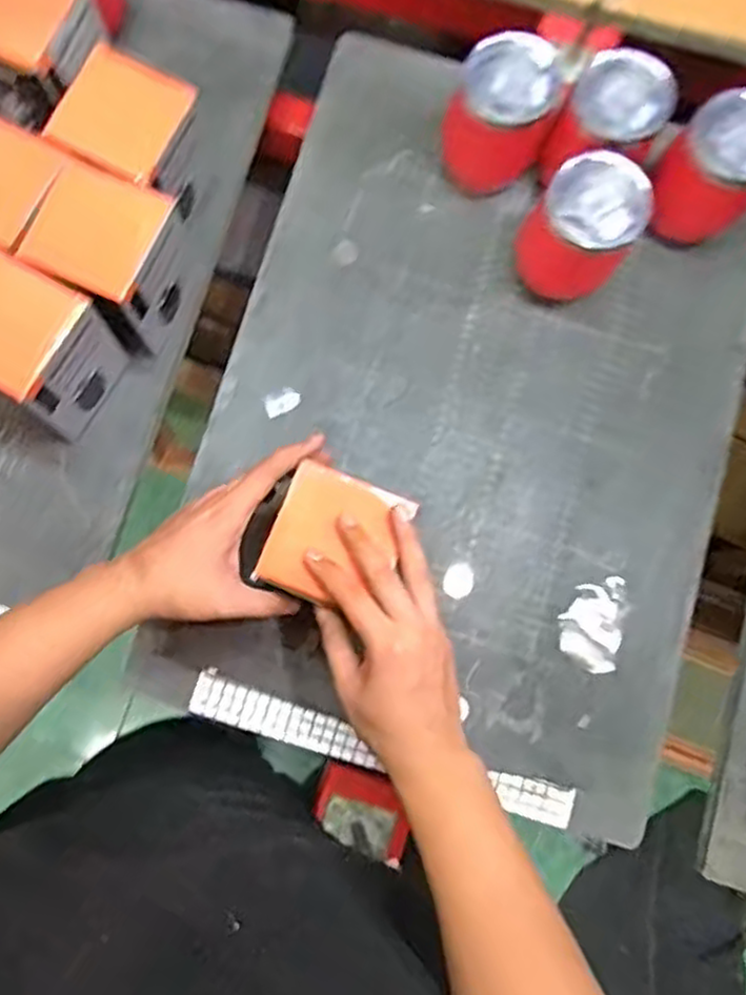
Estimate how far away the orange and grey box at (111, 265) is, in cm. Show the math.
Opposite edges: (31, 220), (180, 301)
Physical span: about 13.9 cm
Span in the image = sqrt((180 - 31)^2 + (301 - 220)^2) = 170 px
Focal length: about 760 px
Depth = focal length * physical span / span in the image = 760 * 13.9 / 170 = 62.1 cm
